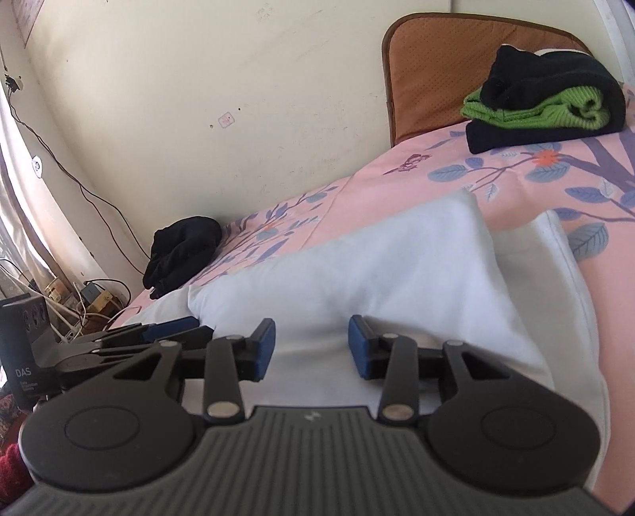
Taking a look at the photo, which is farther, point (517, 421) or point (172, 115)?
point (172, 115)

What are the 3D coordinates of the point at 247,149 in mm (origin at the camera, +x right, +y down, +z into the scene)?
(-125, -213, 558)

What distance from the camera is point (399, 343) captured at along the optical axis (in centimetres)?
9.3

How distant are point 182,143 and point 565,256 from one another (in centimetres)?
68.3

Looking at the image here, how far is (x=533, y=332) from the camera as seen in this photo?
107 millimetres

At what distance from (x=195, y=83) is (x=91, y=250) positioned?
60.5 cm

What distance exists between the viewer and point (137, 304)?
61.8cm

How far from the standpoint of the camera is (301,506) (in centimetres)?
3.4

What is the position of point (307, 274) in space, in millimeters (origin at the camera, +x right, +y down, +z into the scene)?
(-2, 11, 180)

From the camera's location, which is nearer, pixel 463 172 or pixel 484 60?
pixel 463 172

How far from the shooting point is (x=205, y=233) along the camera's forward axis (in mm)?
548

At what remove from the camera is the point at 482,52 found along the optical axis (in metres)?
0.308

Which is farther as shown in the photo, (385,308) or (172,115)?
(172,115)

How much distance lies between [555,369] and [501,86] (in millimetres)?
298

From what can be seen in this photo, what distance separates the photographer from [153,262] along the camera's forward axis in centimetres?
55.5

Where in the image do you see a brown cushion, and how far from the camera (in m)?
[437, 60], 0.345 m

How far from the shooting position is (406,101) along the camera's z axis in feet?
1.328

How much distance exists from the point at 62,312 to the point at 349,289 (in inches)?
38.73
